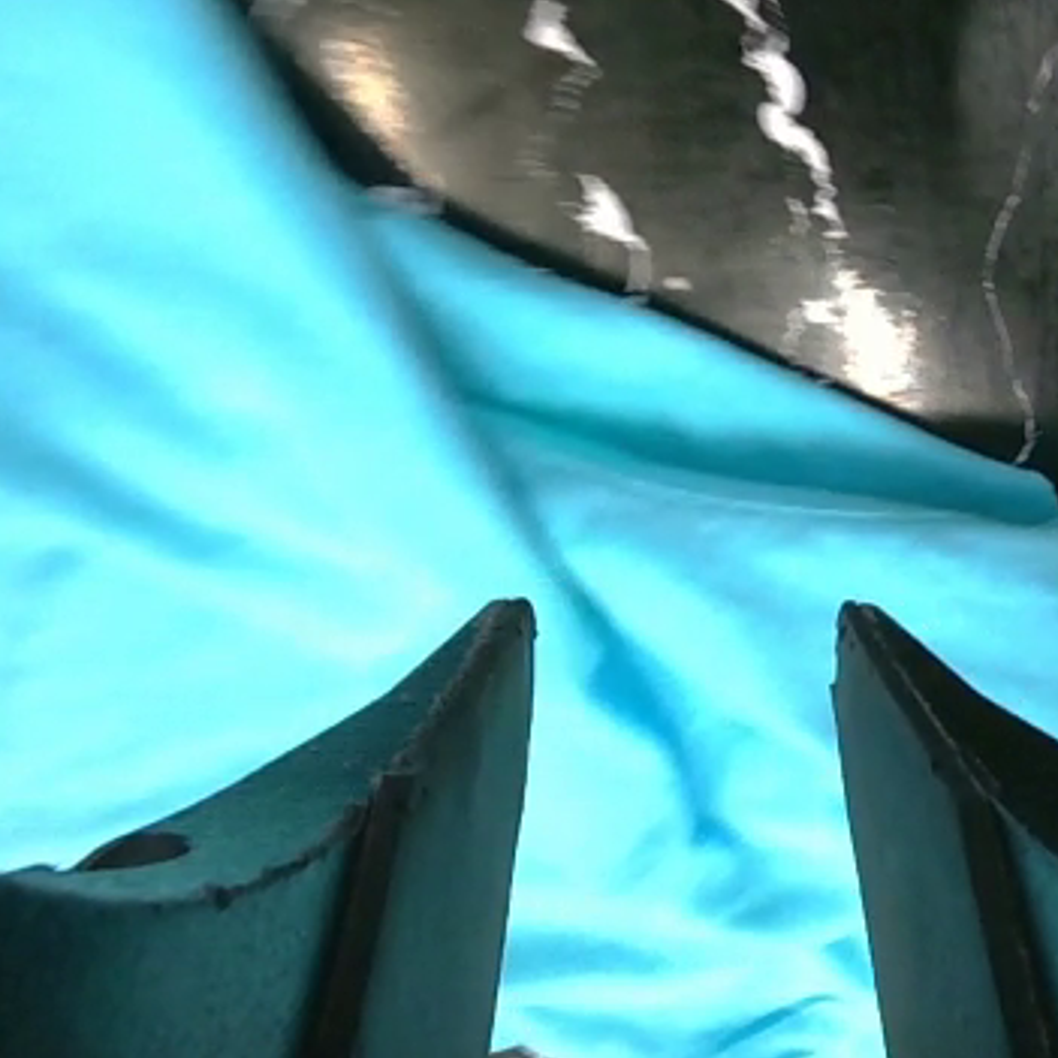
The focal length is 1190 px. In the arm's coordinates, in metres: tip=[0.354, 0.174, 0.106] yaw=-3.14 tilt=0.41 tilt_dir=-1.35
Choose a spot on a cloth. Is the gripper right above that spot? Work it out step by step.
Cloth: at (134, 438)
Spot straight below the gripper: (728, 360)
Offset right in the picture ≈ -0.119 m
Offset up in the picture ≈ -0.015 m
Picture right, in the arm's axes = (cos(yaw), sin(yaw)) = (cos(-3.14), sin(-3.14)) = (-1.000, -0.002)
Picture up, in the arm's axes = (-sin(yaw), cos(yaw)) = (0.002, -1.000)
Move = offset right · picture right + offset up · picture up = -0.119 · (-1.000, -0.002) + (-0.015) · (0.002, -1.000) = (0.119, 0.015) m
New position = tip + move = (0.354, 0.174) + (0.119, 0.015) = (0.473, 0.189) m
Length of the move = √(0.119² + 0.015²) = 0.120 m
Lined up (within 0.02 m)? 0.120 ≥ 0.02, so no
